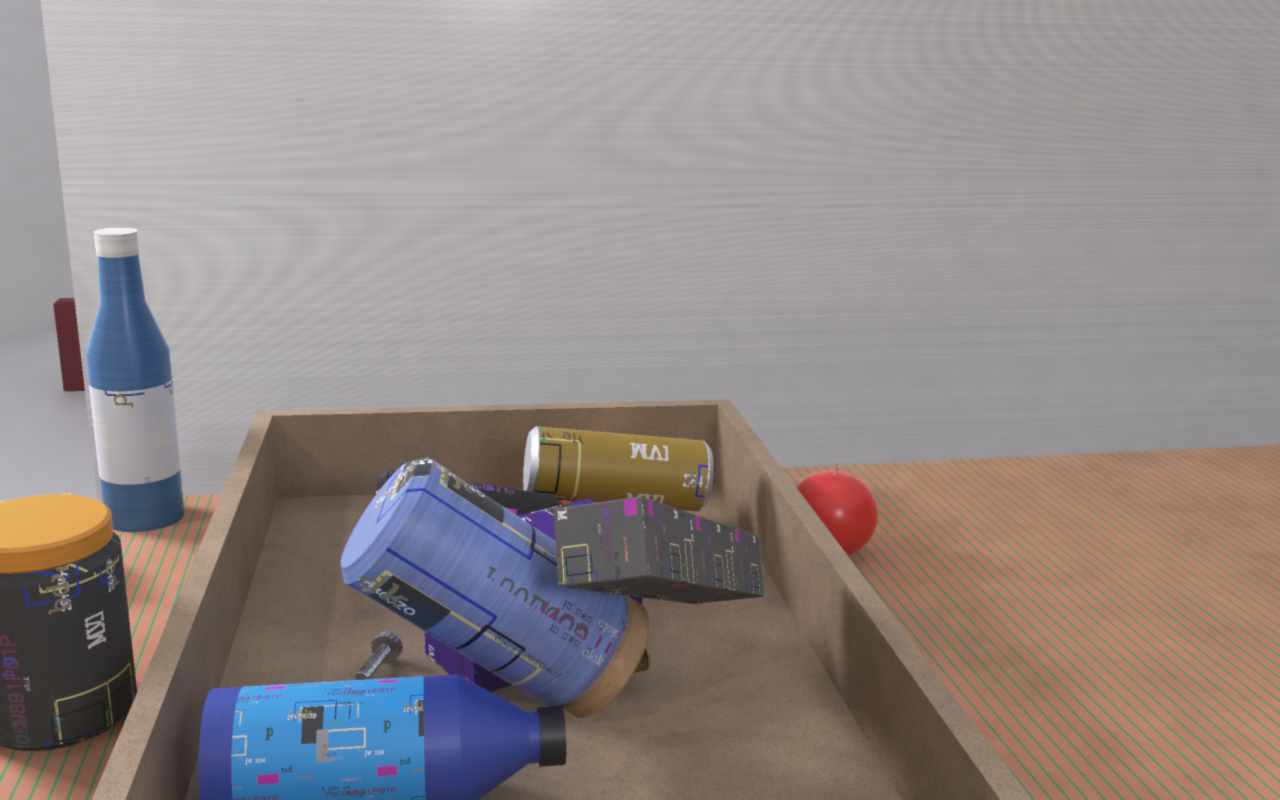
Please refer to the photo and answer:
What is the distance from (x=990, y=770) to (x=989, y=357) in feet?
3.435

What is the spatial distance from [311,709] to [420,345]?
0.829 m

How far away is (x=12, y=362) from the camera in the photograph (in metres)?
3.731

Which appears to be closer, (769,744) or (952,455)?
(769,744)

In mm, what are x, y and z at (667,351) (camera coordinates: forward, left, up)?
(1461, -32, 57)

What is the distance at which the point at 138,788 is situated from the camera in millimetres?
547

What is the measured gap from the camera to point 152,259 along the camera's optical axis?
1317 millimetres

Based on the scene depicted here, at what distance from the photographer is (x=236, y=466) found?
0.900 metres

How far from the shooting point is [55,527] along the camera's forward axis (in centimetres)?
67.3

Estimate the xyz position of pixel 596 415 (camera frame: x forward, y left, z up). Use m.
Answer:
(1.056, 0.037, -0.013)

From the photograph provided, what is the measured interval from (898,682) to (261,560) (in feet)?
1.615

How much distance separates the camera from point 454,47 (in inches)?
51.65

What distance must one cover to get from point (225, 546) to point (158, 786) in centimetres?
21.7

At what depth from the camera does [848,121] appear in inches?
55.88

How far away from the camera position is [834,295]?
1.480 m

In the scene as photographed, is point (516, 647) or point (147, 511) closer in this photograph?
point (516, 647)

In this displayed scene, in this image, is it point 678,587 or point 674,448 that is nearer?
point 678,587

